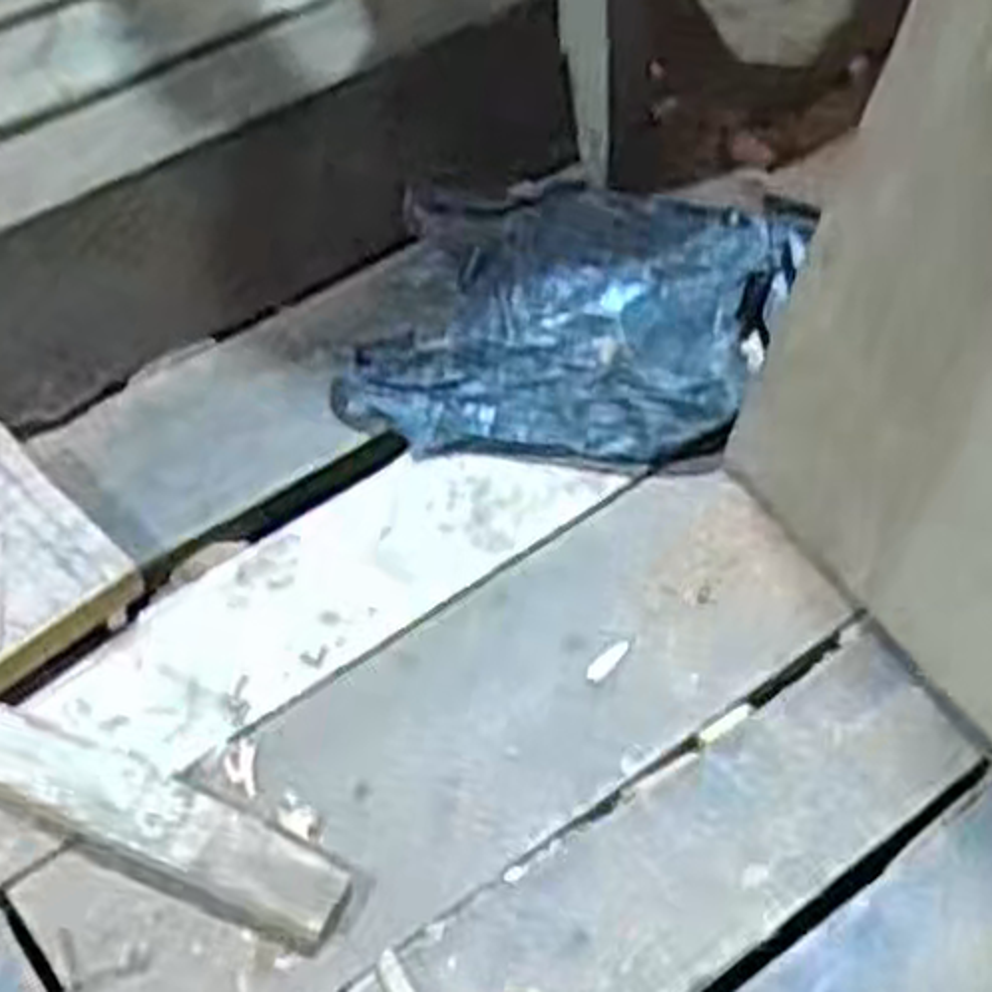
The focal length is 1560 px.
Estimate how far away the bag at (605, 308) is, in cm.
85.3
